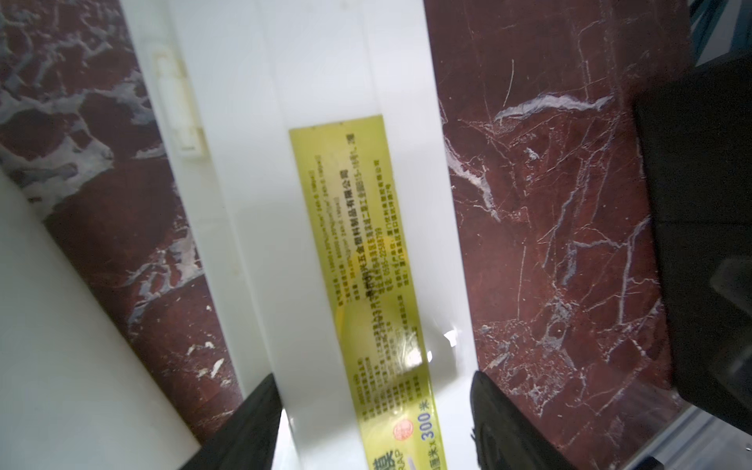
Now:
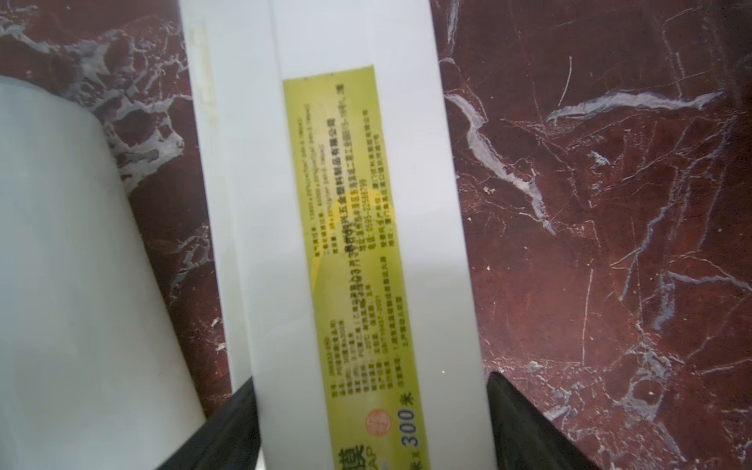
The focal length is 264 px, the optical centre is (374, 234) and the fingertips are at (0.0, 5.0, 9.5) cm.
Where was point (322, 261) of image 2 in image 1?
[346, 309]
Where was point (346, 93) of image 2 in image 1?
[357, 143]
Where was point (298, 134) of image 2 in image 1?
[312, 188]
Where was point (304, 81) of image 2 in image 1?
[313, 130]
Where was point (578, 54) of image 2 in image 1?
[518, 58]
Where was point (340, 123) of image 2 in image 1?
[353, 175]
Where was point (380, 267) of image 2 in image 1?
[398, 304]
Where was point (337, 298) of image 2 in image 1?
[362, 338]
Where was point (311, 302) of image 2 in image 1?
[339, 346]
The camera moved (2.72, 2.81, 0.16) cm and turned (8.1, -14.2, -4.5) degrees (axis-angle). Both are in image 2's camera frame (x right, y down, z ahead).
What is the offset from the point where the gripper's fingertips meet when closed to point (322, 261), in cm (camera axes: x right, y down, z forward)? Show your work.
In image 1: (346, 309)
Lens distortion: small
With the camera's turn undone = (346, 309) rotated by (-8.1, 14.2, 4.5) degrees = (404, 352)
Parallax in y = 352 - 261 = 91 px
Pixels from centre = 352 - 234 = 118 px
Depth = (focal length * move down - pixels from centre * move ahead) / parallax = (264 * 2.81 - 118 * 0.16) / 91 = (741.84 - 18.88) / 91 = 722.96 / 91 = 7.9 cm
Right of the camera = (x - centre x) * depth / focal length = (322 - 374) * 7.9 / 264 = -1.6 cm
Down from the camera = (y - centre y) * depth / focal length = (261 - 234) * 7.9 / 264 = 0.8 cm
From the fingertips = (right, down, depth) - fingertips = (-1.6, 0.8, 7.9) - (0.0, 5.0, 9.5) = (-1.6, -4.2, -1.6) cm
Between the fingers? no
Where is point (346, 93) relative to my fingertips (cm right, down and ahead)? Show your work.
In image 1: (357, 143)
Lens distortion: small
With the camera's turn undone = (357, 143) rotated by (-8.1, 14.2, 4.5) degrees = (428, 184)
Parallax in y = 184 - 93 = 91 px
Pixels from centre = 184 - 234 = -50 px
Depth = (focal length * move down - pixels from centre * move ahead) / parallax = (264 * 2.81 - (-50) * 0.16) / 91 = (741.84 - (-8)) / 91 = 749.84 / 91 = 8.2 cm
Right of the camera: about -0.9 cm
Down from the camera: about -4.1 cm
From the fingertips = (right, down, depth) - fingertips = (-0.9, -4.1, 8.2) - (0.0, 5.0, 9.5) = (-0.9, -9.1, -1.3) cm
Between the fingers? no
